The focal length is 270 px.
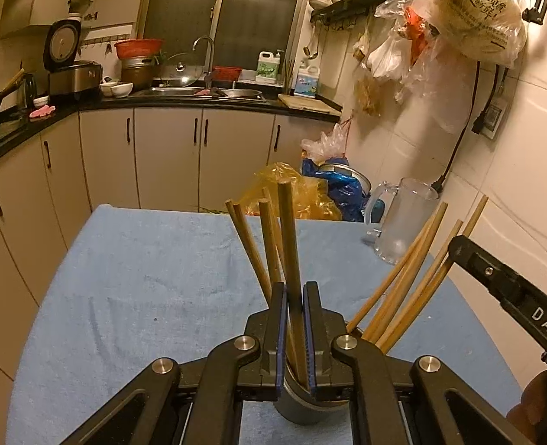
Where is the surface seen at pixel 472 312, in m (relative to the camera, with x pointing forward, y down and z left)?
(0.371, 0.169, -0.361)

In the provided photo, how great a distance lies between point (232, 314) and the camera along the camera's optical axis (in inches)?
12.91

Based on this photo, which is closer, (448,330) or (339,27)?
(448,330)

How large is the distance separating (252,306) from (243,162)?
3.712ft

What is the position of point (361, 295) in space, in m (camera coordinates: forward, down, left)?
(0.389, 0.113, -0.136)

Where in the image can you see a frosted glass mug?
[404,220]

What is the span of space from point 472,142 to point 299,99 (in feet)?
3.628

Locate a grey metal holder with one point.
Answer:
[297, 407]

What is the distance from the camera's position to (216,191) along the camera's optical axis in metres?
1.457

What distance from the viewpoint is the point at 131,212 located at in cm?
46.1

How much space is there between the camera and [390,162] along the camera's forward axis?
876 mm

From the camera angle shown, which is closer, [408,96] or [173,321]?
[173,321]

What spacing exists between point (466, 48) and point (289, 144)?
1.040m

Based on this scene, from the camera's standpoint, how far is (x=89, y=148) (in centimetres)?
117.1

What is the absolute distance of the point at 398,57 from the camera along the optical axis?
0.689m

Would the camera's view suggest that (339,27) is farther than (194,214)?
Yes

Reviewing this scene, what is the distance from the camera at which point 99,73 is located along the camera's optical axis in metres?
1.087

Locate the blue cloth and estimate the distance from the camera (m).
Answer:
(146,279), 0.346 m

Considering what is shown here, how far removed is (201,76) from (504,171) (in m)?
1.745

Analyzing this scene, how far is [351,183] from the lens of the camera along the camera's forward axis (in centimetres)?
88.2
